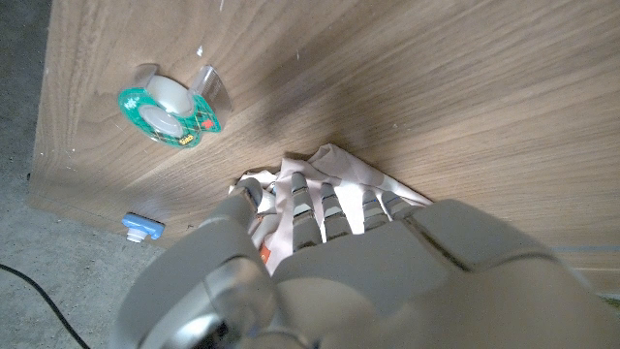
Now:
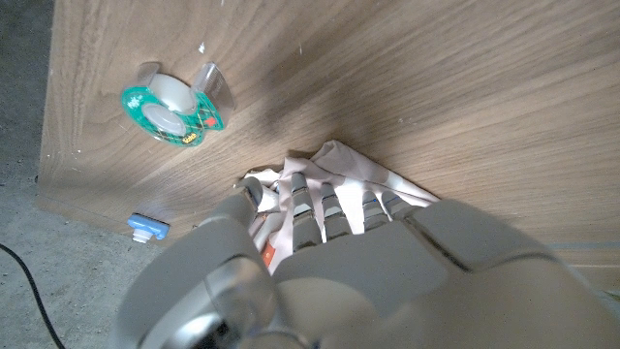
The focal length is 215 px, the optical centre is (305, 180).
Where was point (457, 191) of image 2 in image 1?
[450, 195]
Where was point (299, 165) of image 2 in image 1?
[298, 166]
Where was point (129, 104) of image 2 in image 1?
[126, 105]
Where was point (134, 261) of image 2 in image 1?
[128, 260]
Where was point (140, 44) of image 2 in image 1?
[138, 45]
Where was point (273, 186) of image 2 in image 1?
[270, 188]
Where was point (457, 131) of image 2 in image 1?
[450, 137]
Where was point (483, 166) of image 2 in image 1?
[475, 171]
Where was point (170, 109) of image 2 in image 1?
[168, 110]
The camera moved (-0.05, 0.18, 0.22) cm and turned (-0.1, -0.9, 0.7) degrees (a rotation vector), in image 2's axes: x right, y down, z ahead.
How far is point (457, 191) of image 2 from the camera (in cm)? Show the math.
Same point in image 1: (450, 195)
Lens distortion: small
With the camera's turn undone = (450, 195) rotated by (0.1, 0.9, -0.7) degrees = (455, 193)
Disparity in x = 455 - 457 = -2 px, too small to triangulate
Depth: about 21.6 cm
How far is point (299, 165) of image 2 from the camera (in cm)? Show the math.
Same point in image 1: (298, 166)
Lens distortion: small
With the camera's turn undone = (298, 166) rotated by (0.1, 0.9, -0.7) degrees = (301, 166)
Disparity in x = 301 - 299 = 2 px, too small to triangulate
Depth: about 19.0 cm
